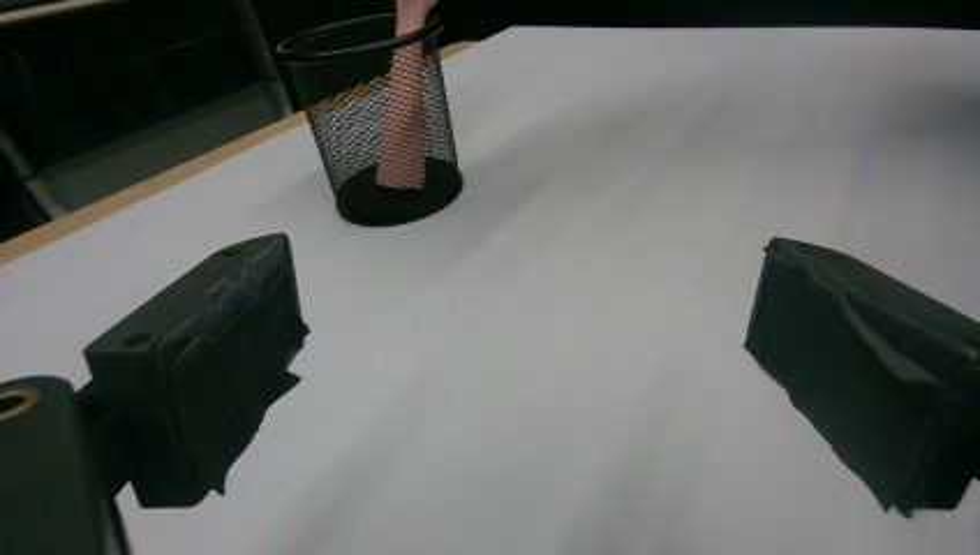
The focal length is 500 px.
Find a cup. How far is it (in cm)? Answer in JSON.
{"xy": [373, 114], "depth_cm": 26.0}
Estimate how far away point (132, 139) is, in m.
1.50
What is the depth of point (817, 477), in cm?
14.7
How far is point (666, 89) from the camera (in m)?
0.43
